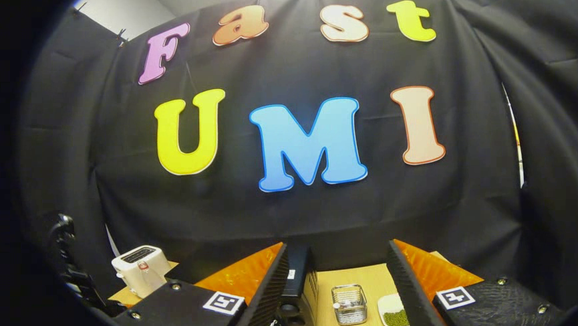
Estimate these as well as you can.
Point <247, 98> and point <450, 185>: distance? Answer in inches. Approximately 30.2 in.
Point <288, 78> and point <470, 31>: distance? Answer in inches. Approximately 32.5 in.
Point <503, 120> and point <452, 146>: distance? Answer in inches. Approximately 10.2 in.
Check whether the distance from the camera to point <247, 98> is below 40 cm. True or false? false
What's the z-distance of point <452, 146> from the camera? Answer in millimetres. It's 568 mm away.
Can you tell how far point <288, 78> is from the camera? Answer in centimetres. It's about 65.3 cm away.
